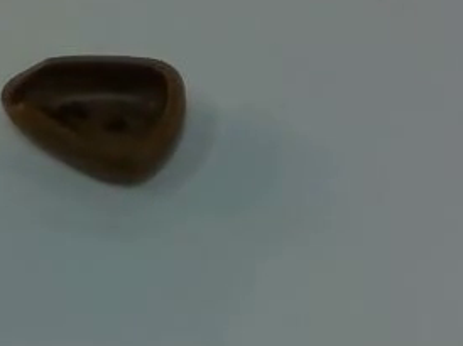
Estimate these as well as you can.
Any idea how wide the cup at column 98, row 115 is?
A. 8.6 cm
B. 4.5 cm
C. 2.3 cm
A
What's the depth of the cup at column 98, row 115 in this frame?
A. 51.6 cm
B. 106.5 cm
A
